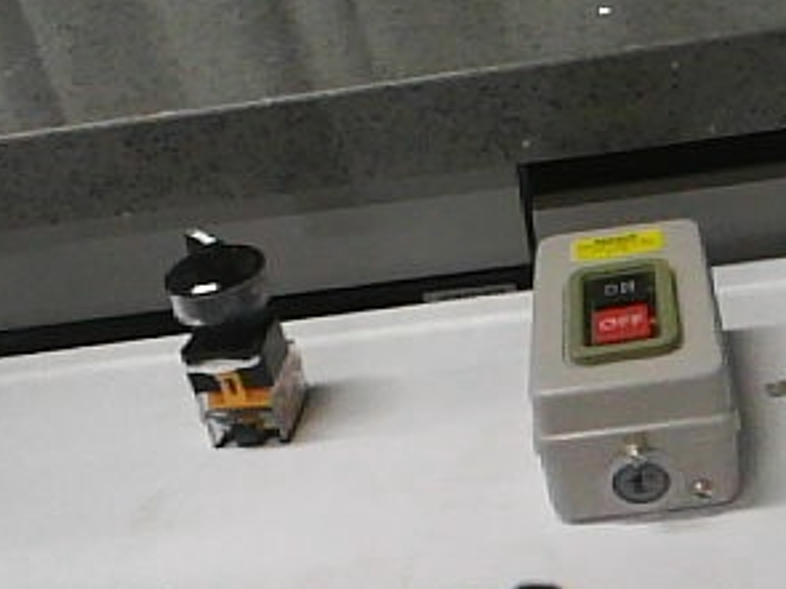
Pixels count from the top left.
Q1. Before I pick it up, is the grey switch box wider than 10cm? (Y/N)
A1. N

